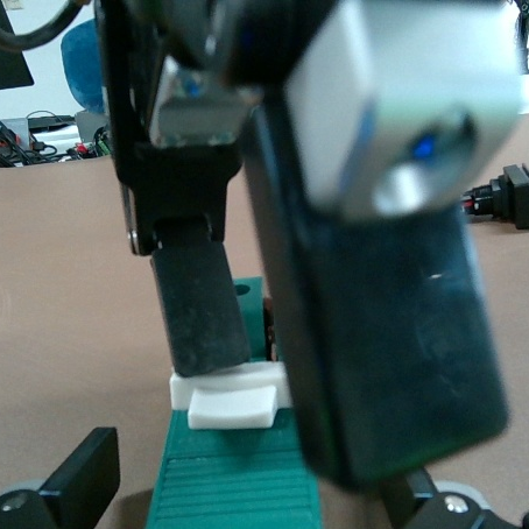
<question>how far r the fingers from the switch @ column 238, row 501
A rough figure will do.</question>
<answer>2 in</answer>
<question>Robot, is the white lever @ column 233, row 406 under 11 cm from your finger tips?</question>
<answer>Yes</answer>
